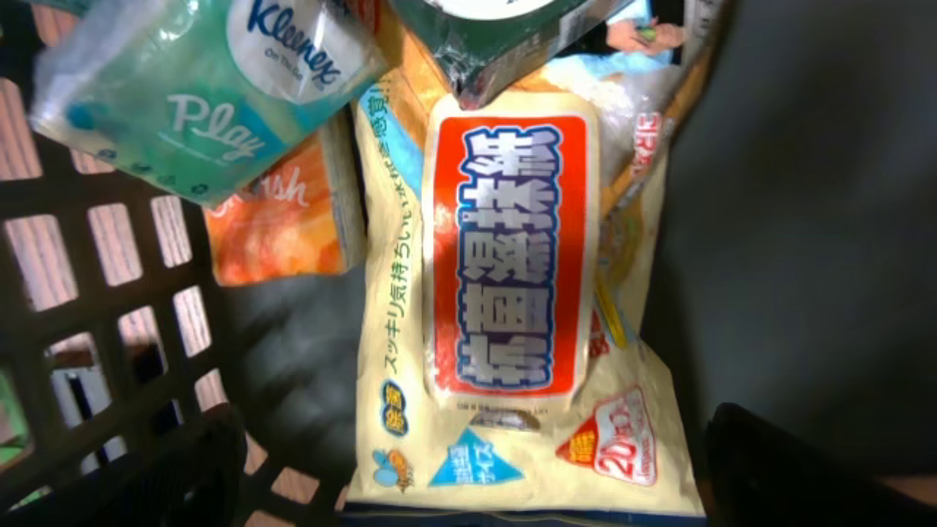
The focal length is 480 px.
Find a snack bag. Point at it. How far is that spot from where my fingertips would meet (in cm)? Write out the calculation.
Where the fingertips would meet: at (467, 432), depth ≈ 9.5 cm
Snack bag: at (287, 226), depth ≈ 16.1 cm
Forward = object depth − fingertip depth = 16.1 − 9.5 = 6.6 cm
Right of the fingertips ≈ -6.2 cm
Down from the fingertips ≈ -4.7 cm
Total distance = √(forward² + right² + down²) = √(6.6² + (-6.2)² + (-4.7)²) = 10.2 cm
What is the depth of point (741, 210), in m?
0.17
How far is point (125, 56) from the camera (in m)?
0.11
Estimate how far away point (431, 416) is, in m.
0.15
